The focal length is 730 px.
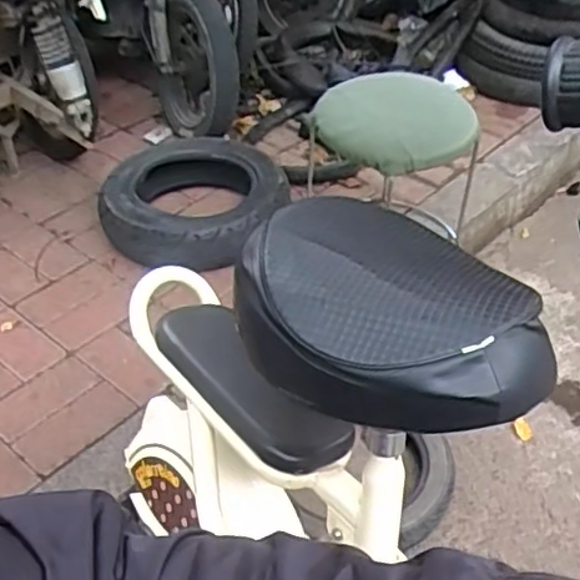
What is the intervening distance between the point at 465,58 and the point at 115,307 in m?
1.215

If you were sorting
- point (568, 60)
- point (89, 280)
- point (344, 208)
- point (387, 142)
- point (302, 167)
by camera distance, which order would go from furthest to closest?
point (302, 167) > point (89, 280) > point (387, 142) > point (344, 208) > point (568, 60)

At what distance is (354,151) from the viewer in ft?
4.134

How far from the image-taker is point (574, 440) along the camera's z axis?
4.270ft

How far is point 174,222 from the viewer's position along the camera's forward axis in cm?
143.7

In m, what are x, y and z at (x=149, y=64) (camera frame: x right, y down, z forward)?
(-0.346, -0.550, 1.882)

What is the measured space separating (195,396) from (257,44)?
146.5cm

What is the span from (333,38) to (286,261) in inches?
62.01

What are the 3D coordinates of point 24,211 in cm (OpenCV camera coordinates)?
(-57.2, -16.5, 161.5)

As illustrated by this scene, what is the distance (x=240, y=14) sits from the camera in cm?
194.2

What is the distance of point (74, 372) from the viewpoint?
1.281 meters

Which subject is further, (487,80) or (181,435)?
(487,80)

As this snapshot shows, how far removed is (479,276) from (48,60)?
1018 mm

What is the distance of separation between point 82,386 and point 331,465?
63.5 cm

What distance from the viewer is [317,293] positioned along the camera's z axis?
58.9cm

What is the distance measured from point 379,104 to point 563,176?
81.5cm

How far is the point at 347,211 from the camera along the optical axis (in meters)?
0.676

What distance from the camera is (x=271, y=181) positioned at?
1.538 meters

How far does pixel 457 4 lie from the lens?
1.975m

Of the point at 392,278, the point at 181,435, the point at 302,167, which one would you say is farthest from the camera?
the point at 302,167

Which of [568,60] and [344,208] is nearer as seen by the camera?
[568,60]

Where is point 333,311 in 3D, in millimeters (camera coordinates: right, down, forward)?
(35, 18, 579)

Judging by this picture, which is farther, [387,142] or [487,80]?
[487,80]
